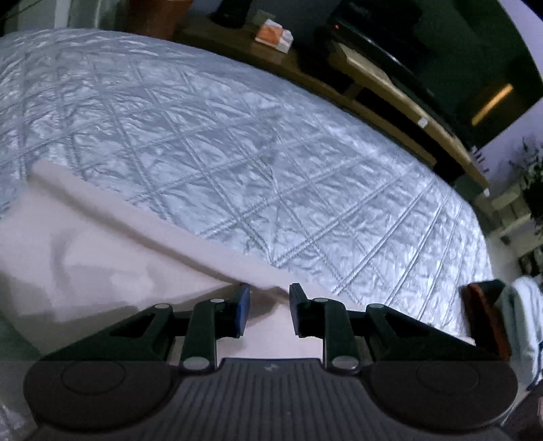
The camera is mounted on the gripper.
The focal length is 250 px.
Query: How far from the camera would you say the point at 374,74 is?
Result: 67.9cm
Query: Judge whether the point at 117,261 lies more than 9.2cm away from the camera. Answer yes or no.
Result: yes
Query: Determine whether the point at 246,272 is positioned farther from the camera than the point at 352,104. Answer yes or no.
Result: no
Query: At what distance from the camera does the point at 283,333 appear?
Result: 17.2cm
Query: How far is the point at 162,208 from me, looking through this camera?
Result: 17.5cm
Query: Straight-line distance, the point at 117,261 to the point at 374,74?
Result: 88.7cm
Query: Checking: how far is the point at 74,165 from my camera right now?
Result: 15.4cm
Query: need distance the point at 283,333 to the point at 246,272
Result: 5.3cm
